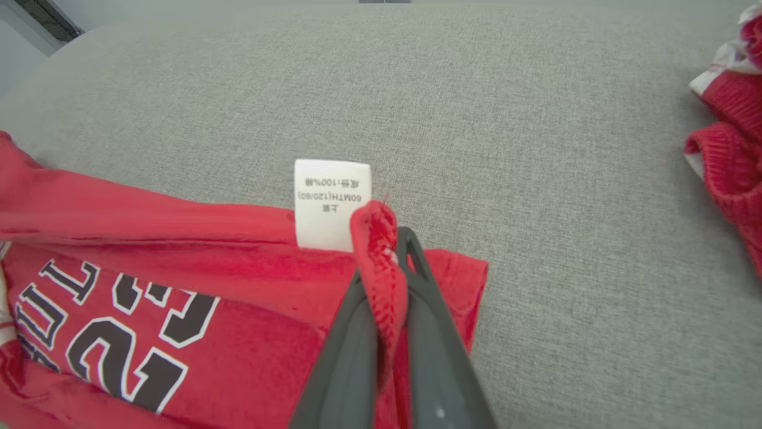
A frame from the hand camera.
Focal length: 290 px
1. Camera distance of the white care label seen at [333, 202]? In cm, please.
10.1cm
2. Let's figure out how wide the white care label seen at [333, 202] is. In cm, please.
2.3cm
